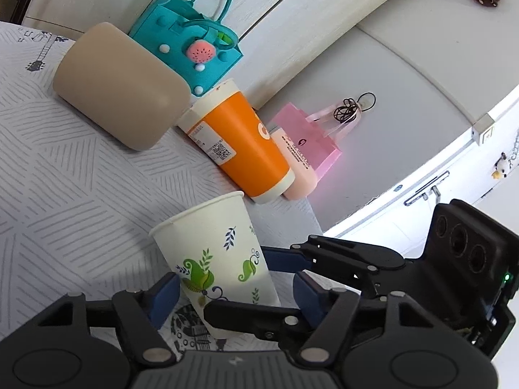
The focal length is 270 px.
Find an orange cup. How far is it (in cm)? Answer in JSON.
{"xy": [221, 123], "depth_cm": 25.8}
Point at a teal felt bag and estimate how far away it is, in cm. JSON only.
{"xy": [201, 49], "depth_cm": 57.9}
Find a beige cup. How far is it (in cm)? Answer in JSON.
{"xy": [107, 75], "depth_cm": 16.1}
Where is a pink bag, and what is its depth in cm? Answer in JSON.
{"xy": [315, 141], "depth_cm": 88.4}
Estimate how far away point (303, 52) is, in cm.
94.7
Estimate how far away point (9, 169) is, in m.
0.126
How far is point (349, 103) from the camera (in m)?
0.839
